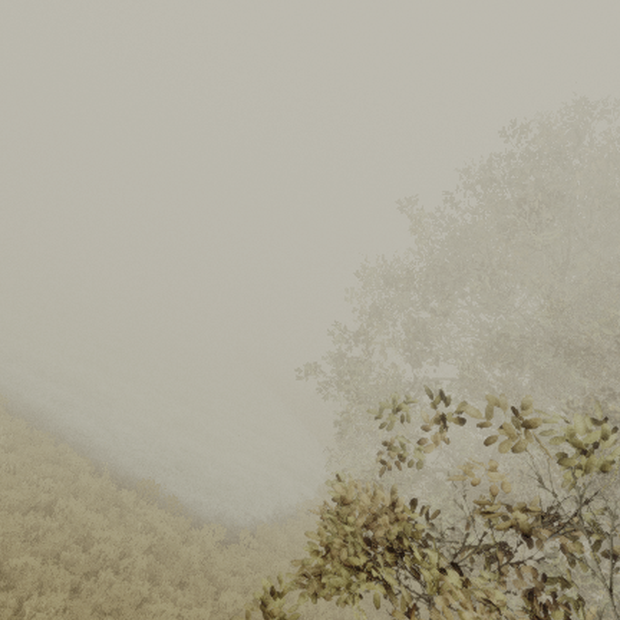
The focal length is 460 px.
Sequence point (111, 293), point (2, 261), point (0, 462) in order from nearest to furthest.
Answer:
point (0, 462) < point (2, 261) < point (111, 293)

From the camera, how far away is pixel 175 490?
45.1ft

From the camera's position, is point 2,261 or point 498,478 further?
point 2,261

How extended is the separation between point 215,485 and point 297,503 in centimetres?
302

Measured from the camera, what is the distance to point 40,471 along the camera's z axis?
1037cm

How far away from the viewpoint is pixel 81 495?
33.1 ft

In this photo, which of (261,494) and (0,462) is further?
(261,494)

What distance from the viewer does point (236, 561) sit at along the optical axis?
10556mm

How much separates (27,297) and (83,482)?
29800mm

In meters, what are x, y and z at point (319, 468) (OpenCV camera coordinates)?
(0.44, 8.65, 24.49)

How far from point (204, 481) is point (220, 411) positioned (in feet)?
42.6

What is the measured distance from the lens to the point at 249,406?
111 feet

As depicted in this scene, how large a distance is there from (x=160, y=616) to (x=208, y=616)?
88 cm

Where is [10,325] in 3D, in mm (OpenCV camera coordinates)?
(-16228, 882, 24085)

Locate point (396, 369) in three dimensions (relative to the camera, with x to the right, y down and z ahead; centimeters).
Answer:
(276, 197, 1486)

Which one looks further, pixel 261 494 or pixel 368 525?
pixel 261 494

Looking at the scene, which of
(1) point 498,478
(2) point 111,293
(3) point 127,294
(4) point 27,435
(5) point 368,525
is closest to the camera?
(1) point 498,478
